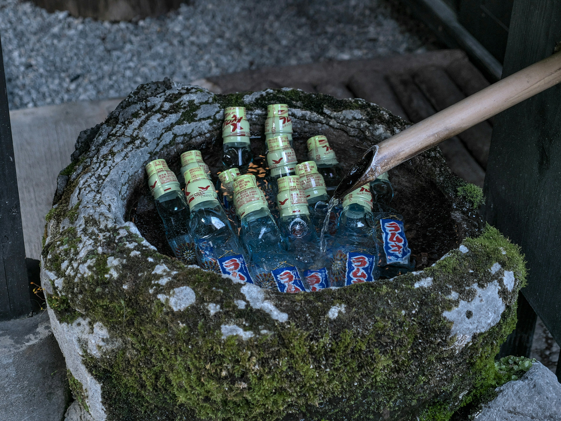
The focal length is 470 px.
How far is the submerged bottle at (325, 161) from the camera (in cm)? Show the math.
Edges: (309, 138), (336, 187)
True size: about 27.1 cm
Size in the image = sqrt((336 - 309)^2 + (187 - 138)^2) = 56 px
Distance = focal length * true size / size in the image = 470 * 27.1 / 56 = 227.4 cm
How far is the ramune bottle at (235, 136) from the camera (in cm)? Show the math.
Edges: (241, 106), (241, 173)
True size: about 33.0 cm
Size in the image = 173 - 106 = 67 px
Distance = focal length * true size / size in the image = 470 * 33.0 / 67 = 231.5 cm
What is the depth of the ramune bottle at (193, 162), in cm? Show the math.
Edges: (180, 170), (209, 170)
True size: about 13.3 cm
Size in the image = 209 - 180 = 29 px
Distance = focal length * true size / size in the image = 470 * 13.3 / 29 = 215.6 cm
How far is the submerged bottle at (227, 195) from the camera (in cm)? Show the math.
Edges: (235, 167), (235, 229)
True size: about 29.2 cm
Size in the image = 229 - 167 = 62 px
Distance = focal length * true size / size in the image = 470 * 29.2 / 62 = 221.4 cm
